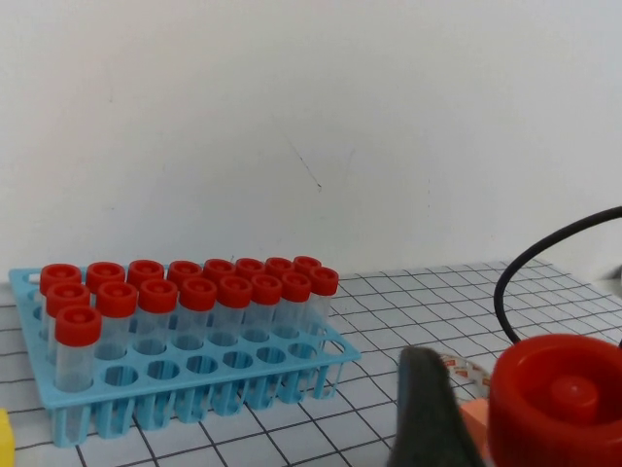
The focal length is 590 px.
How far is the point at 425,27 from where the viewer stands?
0.74 meters

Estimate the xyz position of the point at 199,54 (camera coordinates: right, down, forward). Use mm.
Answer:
(-114, -186, 597)

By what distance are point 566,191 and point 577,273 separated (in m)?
0.21

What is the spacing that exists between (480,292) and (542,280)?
0.21 metres

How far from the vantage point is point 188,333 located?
503 millimetres

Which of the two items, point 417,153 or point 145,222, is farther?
point 417,153

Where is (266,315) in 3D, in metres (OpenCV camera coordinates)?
(-0.042, 0.067, 0.528)

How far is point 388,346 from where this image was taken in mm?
710

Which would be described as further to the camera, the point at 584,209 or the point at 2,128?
the point at 584,209

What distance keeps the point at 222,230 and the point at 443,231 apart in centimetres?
38.5

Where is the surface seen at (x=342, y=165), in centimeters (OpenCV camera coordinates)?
(3.8, -9.7, 76.4)

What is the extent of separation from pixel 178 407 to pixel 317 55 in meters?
0.41

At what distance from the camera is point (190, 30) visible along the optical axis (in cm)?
58.1

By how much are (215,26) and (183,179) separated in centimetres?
16.3

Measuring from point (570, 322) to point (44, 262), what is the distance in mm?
751

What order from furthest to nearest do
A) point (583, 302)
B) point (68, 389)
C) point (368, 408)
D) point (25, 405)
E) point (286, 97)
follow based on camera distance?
point (583, 302) > point (286, 97) > point (368, 408) > point (25, 405) > point (68, 389)

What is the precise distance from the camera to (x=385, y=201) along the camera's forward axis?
0.84m

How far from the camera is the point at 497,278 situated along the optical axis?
1009 mm

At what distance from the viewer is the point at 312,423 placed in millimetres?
552

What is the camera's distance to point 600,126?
1020 millimetres

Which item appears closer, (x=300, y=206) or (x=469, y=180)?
(x=300, y=206)

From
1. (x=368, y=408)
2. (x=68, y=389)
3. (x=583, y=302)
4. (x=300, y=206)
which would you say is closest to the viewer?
(x=68, y=389)

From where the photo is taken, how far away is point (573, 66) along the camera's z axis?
0.91 meters
